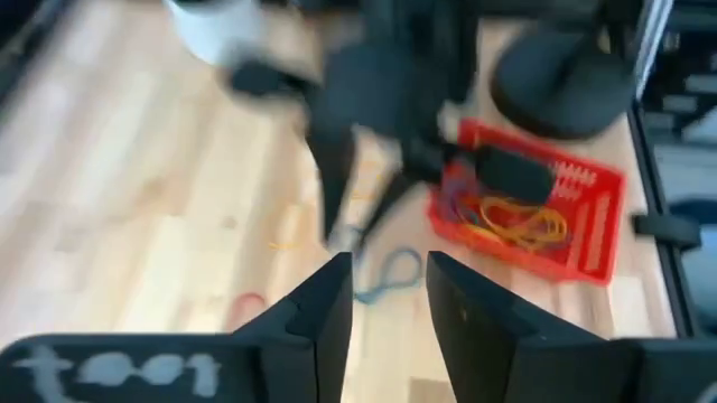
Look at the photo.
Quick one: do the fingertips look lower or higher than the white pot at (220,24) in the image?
Lower.
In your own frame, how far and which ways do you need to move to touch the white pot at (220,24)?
Left by 0.170m, up by 0.109m, forward by 0.355m.
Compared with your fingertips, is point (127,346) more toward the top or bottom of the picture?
Bottom.
